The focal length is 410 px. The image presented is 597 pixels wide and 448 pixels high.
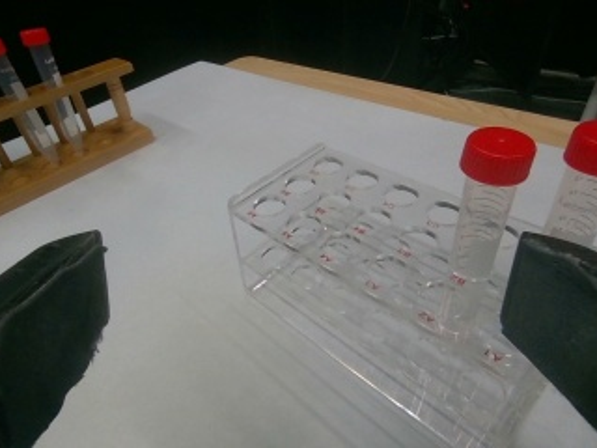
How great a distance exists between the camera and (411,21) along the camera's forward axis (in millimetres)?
1452

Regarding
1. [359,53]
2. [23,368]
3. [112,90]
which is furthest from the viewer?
[359,53]

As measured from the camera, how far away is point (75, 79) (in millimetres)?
361

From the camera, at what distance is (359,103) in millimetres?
462

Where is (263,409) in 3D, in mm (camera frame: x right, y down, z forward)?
(-18, 93, 202)

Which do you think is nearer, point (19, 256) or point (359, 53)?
point (19, 256)

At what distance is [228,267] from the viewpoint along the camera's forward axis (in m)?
0.278

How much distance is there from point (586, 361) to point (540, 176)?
0.997 ft

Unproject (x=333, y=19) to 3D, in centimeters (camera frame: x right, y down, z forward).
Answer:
(12.6, -76.1, 152.0)

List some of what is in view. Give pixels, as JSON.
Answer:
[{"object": "clear rack", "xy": [353, 243]}]

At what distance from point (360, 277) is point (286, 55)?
1675mm

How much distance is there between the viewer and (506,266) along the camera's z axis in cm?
17.3

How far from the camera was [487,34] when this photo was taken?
1.883 meters

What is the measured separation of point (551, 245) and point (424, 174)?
27.7 centimetres

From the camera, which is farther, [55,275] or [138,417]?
[138,417]

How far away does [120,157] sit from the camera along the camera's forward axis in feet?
1.343

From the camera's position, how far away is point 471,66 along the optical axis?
79.80 inches

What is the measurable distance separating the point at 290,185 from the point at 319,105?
264 millimetres
